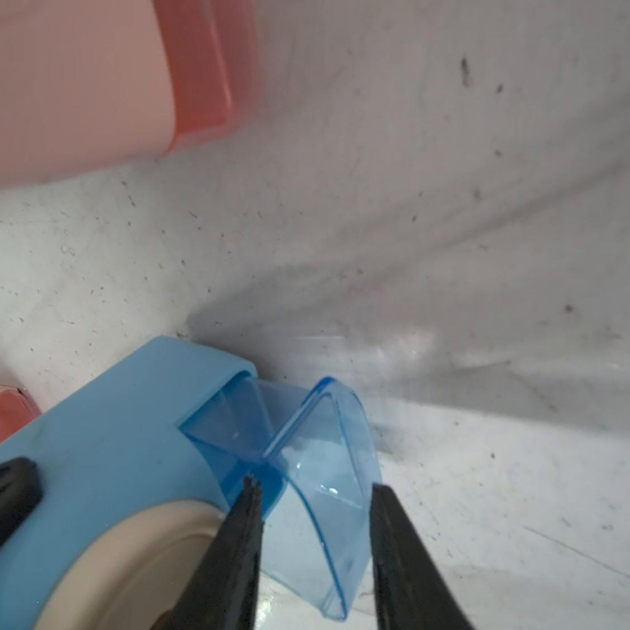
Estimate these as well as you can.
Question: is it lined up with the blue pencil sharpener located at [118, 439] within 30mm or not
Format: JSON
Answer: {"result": false}

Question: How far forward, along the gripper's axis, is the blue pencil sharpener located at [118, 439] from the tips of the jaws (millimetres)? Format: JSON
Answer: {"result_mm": 11}

